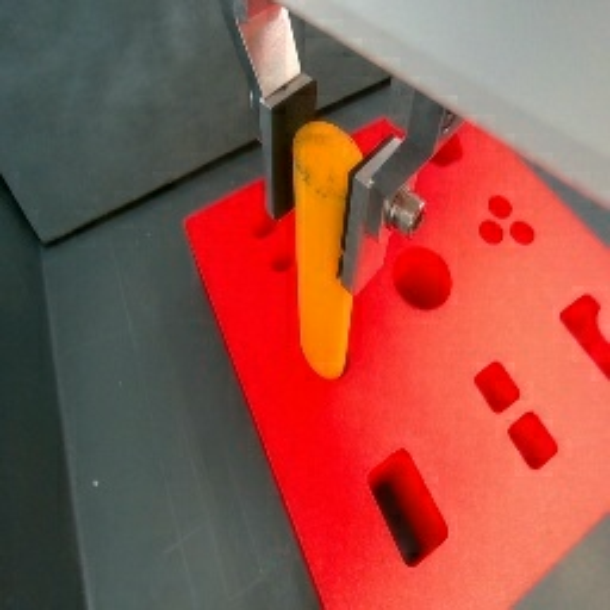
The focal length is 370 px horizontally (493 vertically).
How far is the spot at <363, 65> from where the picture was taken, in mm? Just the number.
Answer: 369
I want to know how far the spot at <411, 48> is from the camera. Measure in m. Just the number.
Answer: 0.071
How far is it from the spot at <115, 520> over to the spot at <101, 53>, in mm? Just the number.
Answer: 263
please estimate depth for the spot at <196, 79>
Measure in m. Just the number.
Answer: 0.322
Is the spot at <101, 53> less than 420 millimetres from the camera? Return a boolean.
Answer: true
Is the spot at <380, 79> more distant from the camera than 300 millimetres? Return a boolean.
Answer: true
